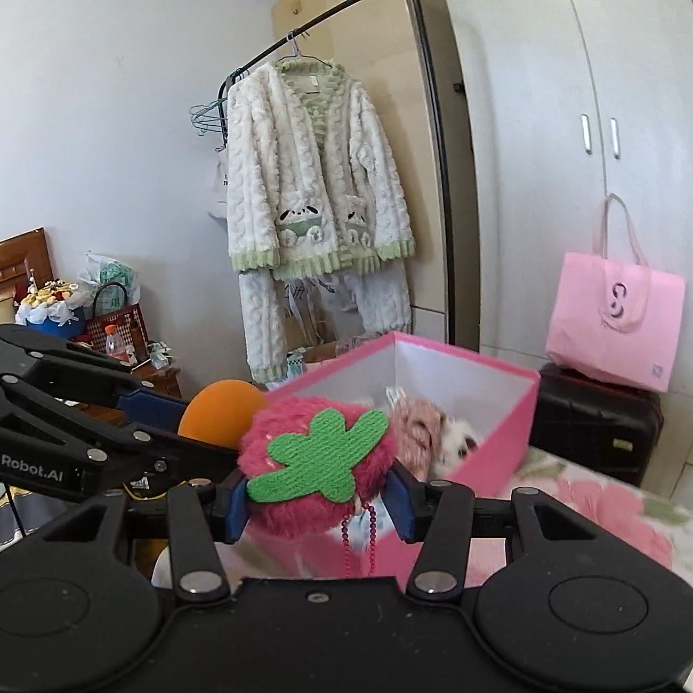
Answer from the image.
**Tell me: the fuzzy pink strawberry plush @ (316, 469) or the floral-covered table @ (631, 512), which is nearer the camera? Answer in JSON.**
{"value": "fuzzy pink strawberry plush"}

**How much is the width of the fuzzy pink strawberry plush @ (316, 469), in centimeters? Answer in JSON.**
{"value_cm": 5.2}

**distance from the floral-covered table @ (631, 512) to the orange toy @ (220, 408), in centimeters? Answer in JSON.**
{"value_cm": 40.9}

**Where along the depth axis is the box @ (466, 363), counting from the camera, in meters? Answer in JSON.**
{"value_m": 0.433}

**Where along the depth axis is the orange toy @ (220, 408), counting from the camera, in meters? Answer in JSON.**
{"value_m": 0.176}

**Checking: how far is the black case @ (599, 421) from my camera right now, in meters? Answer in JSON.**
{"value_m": 0.682}

